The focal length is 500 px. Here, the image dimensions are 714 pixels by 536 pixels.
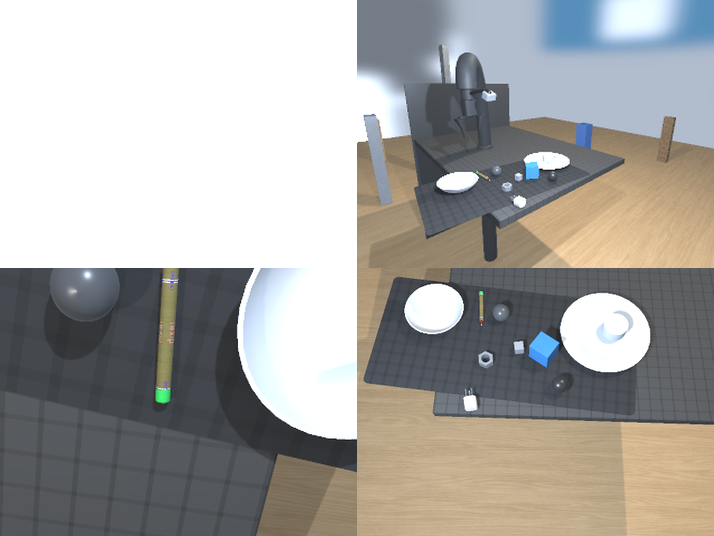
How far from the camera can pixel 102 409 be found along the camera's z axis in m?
0.34

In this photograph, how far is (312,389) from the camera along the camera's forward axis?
321mm

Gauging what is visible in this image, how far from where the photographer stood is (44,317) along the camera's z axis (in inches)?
12.33

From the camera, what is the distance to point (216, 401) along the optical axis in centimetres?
33.4

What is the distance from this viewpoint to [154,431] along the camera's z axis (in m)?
0.34

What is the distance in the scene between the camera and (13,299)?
30.9cm

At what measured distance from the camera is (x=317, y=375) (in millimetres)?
323

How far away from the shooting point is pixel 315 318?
12.31 inches

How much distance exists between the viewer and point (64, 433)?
1.119 ft
